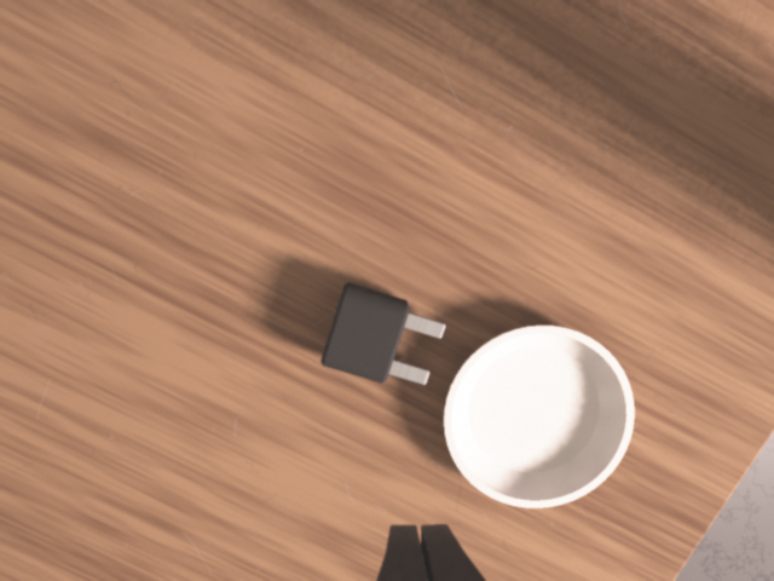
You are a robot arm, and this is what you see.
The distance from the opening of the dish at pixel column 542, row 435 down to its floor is 1.1 centimeters.
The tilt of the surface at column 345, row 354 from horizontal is 0°.
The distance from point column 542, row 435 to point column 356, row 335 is 10.1 centimeters.
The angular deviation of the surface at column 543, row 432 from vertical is 90°.
